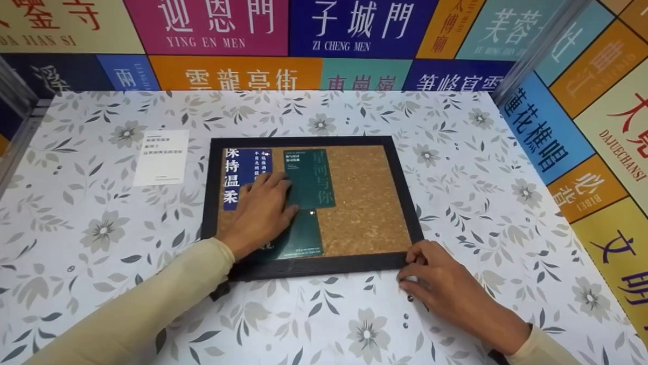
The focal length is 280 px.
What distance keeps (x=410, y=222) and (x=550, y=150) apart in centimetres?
43.0

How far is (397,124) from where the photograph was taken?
2.284 ft

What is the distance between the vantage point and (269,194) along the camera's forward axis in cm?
45.0

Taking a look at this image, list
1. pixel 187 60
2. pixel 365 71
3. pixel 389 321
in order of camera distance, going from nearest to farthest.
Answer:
1. pixel 389 321
2. pixel 187 60
3. pixel 365 71

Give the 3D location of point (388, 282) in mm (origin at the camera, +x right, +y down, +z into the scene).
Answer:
(110, 171, 486)

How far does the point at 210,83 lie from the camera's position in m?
0.673

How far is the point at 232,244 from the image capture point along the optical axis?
38.5 centimetres

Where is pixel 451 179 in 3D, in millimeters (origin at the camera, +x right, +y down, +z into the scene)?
(276, -5, 626)

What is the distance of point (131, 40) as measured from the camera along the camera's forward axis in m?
0.570

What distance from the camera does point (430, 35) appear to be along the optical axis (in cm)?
65.9

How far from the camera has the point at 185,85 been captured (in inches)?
26.21

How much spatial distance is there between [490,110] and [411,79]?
0.226 meters

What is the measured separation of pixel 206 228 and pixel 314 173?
226 mm

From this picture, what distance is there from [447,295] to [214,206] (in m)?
0.404

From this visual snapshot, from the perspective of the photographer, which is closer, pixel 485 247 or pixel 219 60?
pixel 485 247

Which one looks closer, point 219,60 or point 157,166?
point 157,166

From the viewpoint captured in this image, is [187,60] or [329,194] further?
[187,60]

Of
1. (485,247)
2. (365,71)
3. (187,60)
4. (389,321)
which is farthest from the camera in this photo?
(365,71)

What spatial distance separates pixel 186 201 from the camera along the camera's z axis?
1.703 ft

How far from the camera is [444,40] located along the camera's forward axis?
671mm

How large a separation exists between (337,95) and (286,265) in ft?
1.478

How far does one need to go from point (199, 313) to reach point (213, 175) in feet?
0.807

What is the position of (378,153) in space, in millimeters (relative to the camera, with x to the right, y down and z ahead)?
(117, -63, 620)
